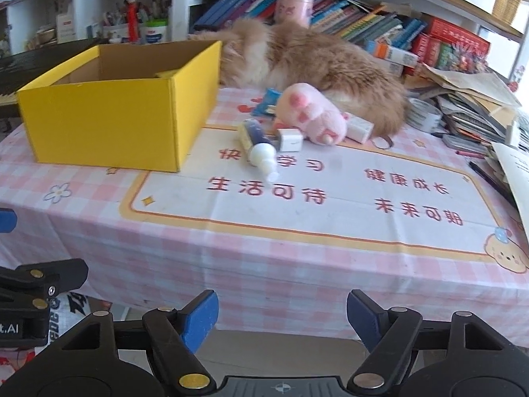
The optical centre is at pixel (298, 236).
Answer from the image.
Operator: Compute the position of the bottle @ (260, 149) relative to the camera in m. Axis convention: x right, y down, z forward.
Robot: (-0.025, -0.088, 0.339)
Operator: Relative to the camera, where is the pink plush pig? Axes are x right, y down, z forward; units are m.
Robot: (0.030, -0.156, 0.376)
